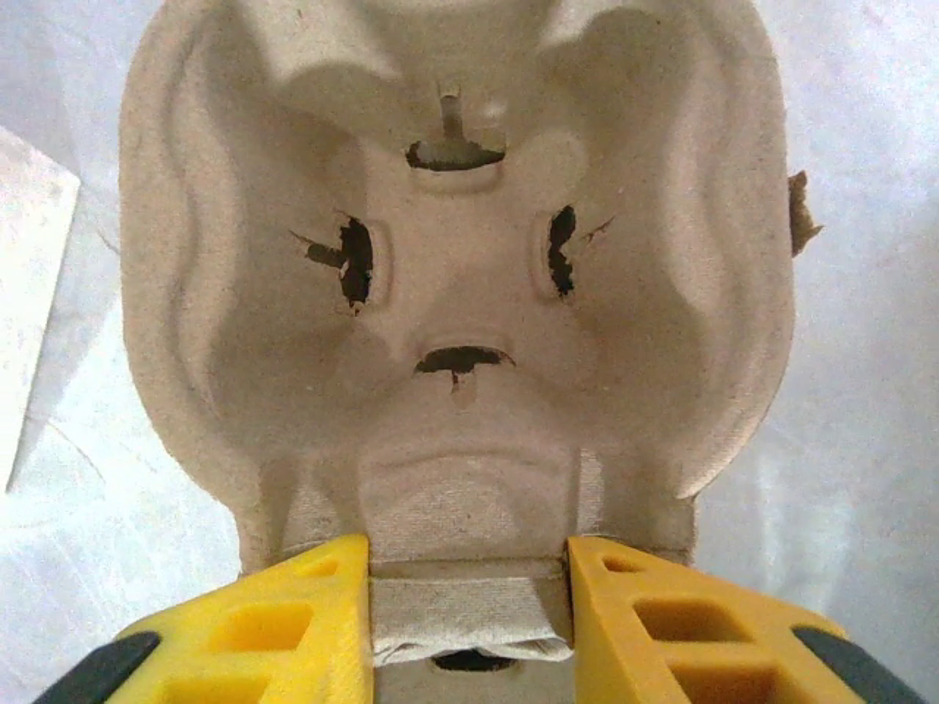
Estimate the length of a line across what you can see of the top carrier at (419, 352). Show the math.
Physical span ≈ 10.2 cm
Edge pixels: (128, 352), (788, 352)
Apparent span = 788 - 128 = 660 px
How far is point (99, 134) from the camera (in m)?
0.207
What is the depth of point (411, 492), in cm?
8.9
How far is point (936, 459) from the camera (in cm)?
18.0
